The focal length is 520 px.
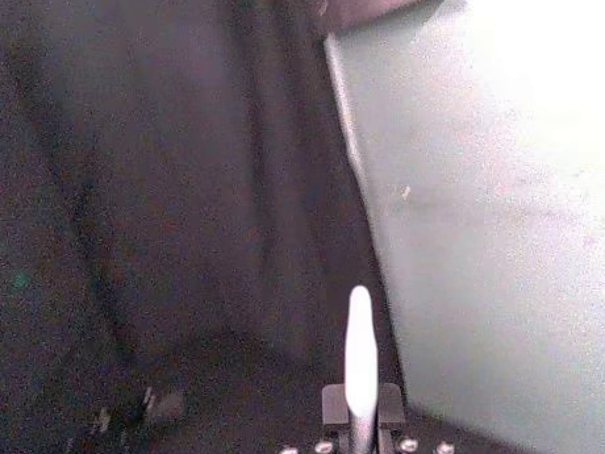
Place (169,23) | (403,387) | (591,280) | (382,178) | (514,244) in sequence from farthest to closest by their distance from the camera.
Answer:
(403,387) → (382,178) → (169,23) → (514,244) → (591,280)

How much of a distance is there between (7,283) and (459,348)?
0.741 meters

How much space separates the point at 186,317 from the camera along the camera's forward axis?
949mm

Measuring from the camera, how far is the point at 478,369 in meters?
0.897

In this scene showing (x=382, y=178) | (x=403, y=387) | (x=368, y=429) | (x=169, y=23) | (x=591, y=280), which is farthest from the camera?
(x=403, y=387)

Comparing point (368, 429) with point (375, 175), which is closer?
point (368, 429)

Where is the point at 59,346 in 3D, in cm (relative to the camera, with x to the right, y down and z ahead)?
(-38.5, 19.0, 84.4)

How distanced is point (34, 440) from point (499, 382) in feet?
2.373

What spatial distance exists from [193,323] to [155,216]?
21.0 cm

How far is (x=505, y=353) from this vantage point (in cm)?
84.2

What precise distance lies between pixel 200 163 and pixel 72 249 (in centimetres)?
24.5

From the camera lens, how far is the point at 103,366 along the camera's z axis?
2.910 ft

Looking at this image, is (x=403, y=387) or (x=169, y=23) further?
(x=403, y=387)

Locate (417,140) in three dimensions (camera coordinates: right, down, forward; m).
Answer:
(0.191, -0.144, 0.844)

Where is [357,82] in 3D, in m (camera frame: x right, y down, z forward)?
(0.097, -0.257, 0.905)

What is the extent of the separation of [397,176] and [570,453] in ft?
1.712

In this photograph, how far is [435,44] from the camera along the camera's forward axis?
0.759 metres

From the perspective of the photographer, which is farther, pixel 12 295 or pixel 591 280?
pixel 12 295

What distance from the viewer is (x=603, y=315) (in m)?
0.696

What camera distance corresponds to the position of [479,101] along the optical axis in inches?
28.97

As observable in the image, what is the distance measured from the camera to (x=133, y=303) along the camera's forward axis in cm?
89.8

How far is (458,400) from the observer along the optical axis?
95.8 centimetres

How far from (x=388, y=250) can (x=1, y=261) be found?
0.638m
